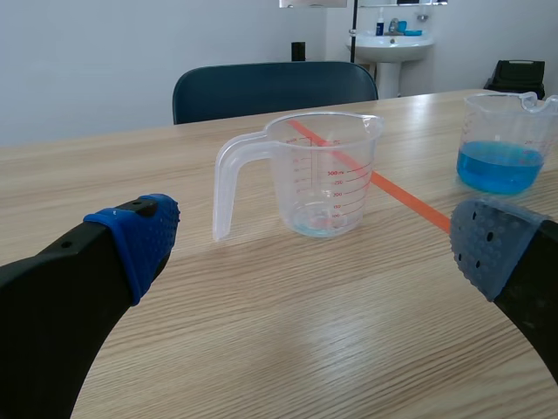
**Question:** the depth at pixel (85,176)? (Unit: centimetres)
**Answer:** 42.2 centimeters.

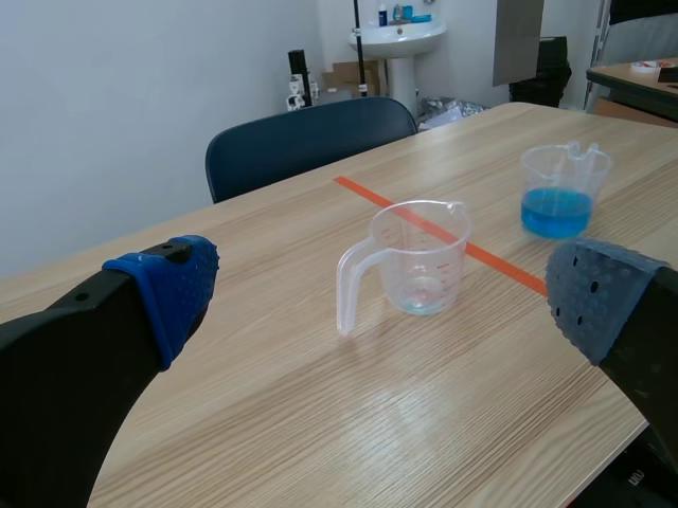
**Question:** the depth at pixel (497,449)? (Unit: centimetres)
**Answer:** 29.5 centimeters.

